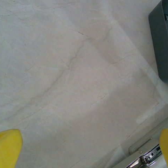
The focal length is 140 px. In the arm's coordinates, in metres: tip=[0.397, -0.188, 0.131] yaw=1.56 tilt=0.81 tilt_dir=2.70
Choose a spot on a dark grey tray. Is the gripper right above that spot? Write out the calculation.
Dark grey tray: pixel (158, 45)
Going straight down, the gripper lands at: (58, 129)
Offset right in the picture ≈ 0.195 m
Offset up in the picture ≈ 0.163 m
Picture right, in the arm's axes = (cos(yaw), sin(yaw)) = (cos(1.56), sin(1.56)) = (0.011, 1.000)
Picture up, in the arm's axes = (-sin(yaw), cos(yaw)) = (-1.000, 0.011)
Move = offset right × picture right + offset up × picture up = 0.195 × (0.011, 1.000) + 0.163 × (-1.000, 0.011) = (-0.161, 0.197) m
Target = tip + move = (0.397, -0.188) + (-0.161, 0.197) = (0.236, 0.009) m
Distance to move = √((-0.161)² + 0.197²) = 0.254 m
Lined up (within 0.02 m)? 0.254 ≥ 0.02, so no
